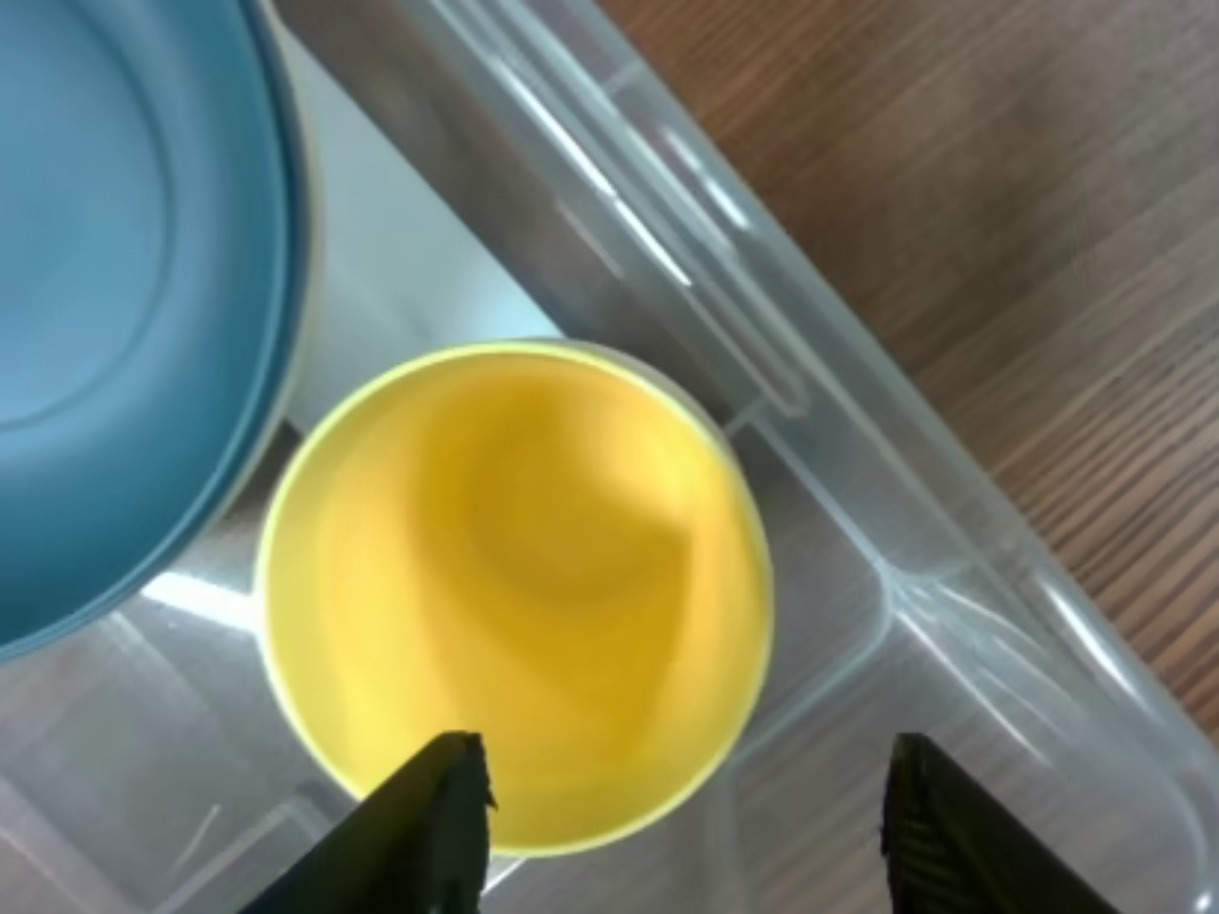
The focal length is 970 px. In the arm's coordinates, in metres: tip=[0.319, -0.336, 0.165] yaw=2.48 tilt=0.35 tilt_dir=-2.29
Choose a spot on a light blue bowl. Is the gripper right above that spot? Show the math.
Light blue bowl: at (28, 194)
Spot straight below the gripper: (678, 494)
Gap right in the image ≈ -0.158 m
Gap up in the image ≈ 0.077 m
Image right, in the arm's axes = (cos(yaw), sin(yaw)) = (cos(2.48), sin(2.48)) = (-0.789, 0.614)
Image up, in the arm's axes = (-sin(yaw), cos(yaw)) = (-0.614, -0.789)
Move = gap right × image right + gap up × image up = -0.158 × (-0.789, 0.614) + 0.077 × (-0.614, -0.789) = (0.077, -0.158) m
Target = tip + move = (0.319, -0.336) + (0.077, -0.158) = (0.396, -0.494) m
Length of the move = √(0.077² + (-0.158)²) = 0.176 m
Lined up (within 0.02 m)? 0.176 ≥ 0.02, so no
